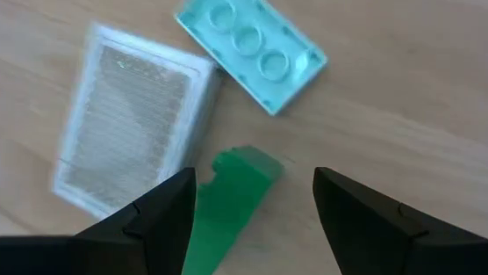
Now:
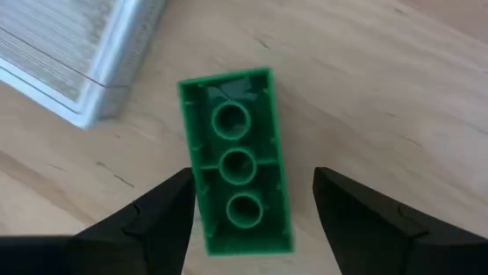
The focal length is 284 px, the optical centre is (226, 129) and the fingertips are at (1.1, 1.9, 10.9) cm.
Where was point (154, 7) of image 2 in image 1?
[199, 134]
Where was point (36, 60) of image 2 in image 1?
[111, 193]
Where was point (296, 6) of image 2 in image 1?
[310, 127]
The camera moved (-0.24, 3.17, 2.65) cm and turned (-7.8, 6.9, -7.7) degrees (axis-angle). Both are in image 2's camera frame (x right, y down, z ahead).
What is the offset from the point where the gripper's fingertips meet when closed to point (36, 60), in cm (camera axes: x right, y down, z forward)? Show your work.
Same point in image 1: (111, 193)
Lens distortion: small
With the camera's turn undone = (111, 193) rotated by (7.8, -6.9, 7.7) degrees = (66, 137)
Parallax in y = 137 - 60 = 77 px
Pixels from centre = 137 - 129 = 8 px
Depth = (focal length * move down - pixels from centre * move ahead) / parallax = (284 * 3.17 - 8 * 2.65) / 77 = (900.28 - 21.2) / 77 = 879.08 / 77 = 11.4 cm
Right of the camera = (x - centre x) * depth / focal length = (36 - 226) * 11.4 / 284 = -7.6 cm
Down from the camera = (y - centre y) * depth / focal length = (60 - 129) * 11.4 / 284 = -2.8 cm
Offset = (right, down, depth) - fingertips = (-7.6, -2.8, 11.4) - (1.1, 1.9, 10.9) = (-8.7, -4.7, 0.5) cm
Would the fingertips close on that exact spot? no
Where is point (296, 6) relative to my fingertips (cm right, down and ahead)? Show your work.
Same point in image 1: (310, 127)
Lens distortion: small
With the camera's turn undone = (310, 127) rotated by (7.8, -6.9, 7.7) degrees = (277, 98)
Parallax in y = 98 - 6 = 92 px
Pixels from centre = 98 - 129 = -31 px
Depth = (focal length * move down - pixels from centre * move ahead) / parallax = (284 * 3.17 - (-31) * 2.65) / 92 = (900.28 - (-82.15)) / 92 = 982.43 / 92 = 10.7 cm
Right of the camera = (x - centre x) * depth / focal length = (296 - 226) * 10.7 / 284 = 2.6 cm
Down from the camera = (y - centre y) * depth / focal length = (6 - 129) * 10.7 / 284 = -4.6 cm
Offset = (right, down, depth) - fingertips = (2.6, -4.6, 10.7) - (1.1, 1.9, 10.9) = (1.5, -6.5, -0.2) cm
Would the fingertips close on that exact spot? no
